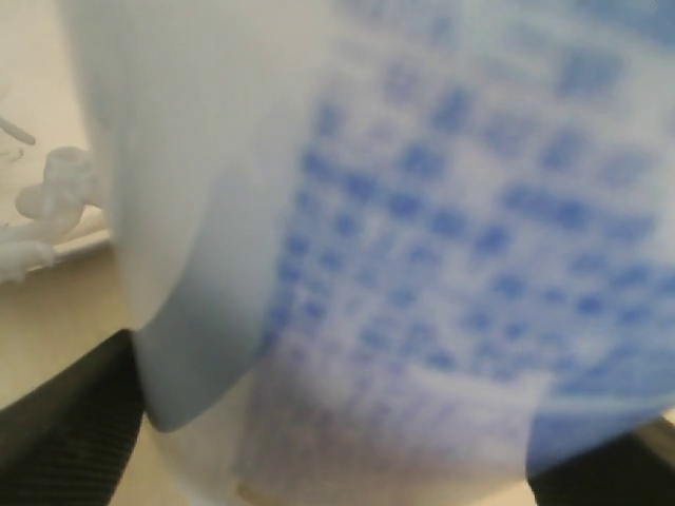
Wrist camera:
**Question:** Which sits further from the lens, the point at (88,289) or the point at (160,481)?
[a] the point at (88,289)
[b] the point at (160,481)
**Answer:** a

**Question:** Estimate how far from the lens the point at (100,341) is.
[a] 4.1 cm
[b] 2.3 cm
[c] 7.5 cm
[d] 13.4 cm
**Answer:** d

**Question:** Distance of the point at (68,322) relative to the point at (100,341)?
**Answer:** 1.0 cm

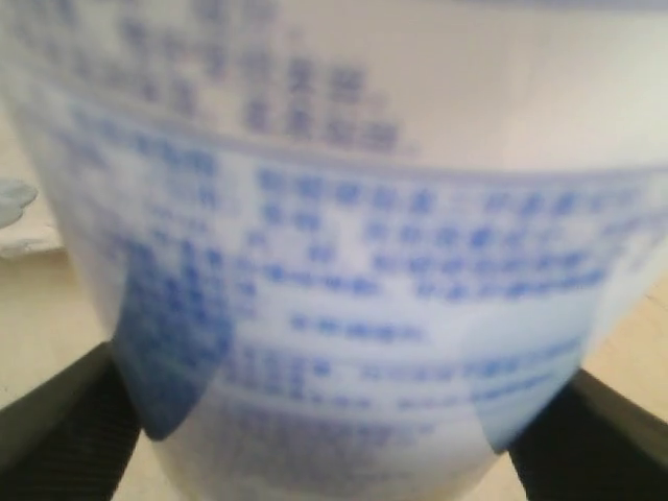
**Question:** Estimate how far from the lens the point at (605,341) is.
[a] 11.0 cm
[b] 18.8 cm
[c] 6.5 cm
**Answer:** b

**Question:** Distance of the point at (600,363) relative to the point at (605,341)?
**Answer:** 1.1 cm

